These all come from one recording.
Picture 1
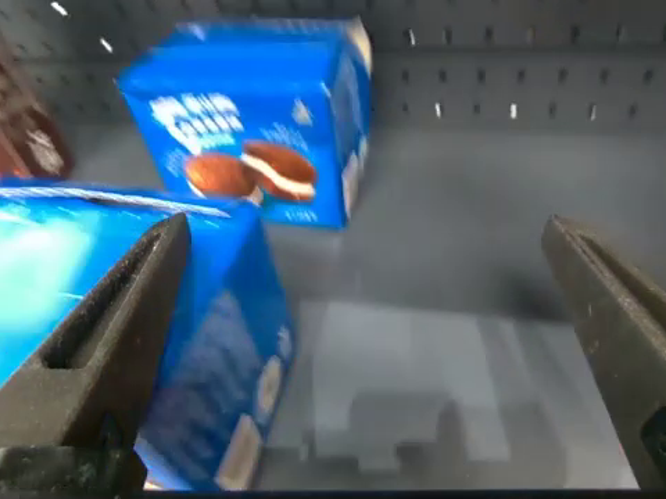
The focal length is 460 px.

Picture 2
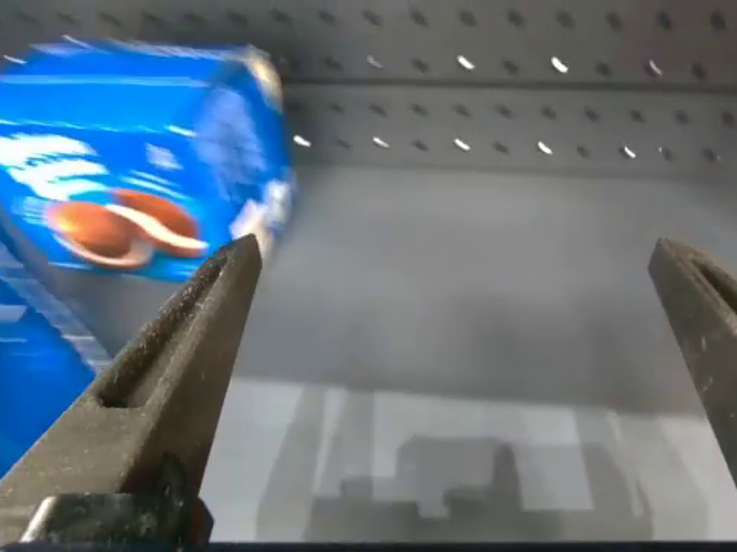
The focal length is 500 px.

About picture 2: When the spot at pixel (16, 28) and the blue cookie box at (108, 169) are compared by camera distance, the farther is the spot at pixel (16, 28).
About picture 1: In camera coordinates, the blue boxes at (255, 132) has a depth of 22.5 cm.
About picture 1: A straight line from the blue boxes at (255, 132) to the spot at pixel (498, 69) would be 17.1 cm long.
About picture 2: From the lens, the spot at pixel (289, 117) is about 31.0 cm away.
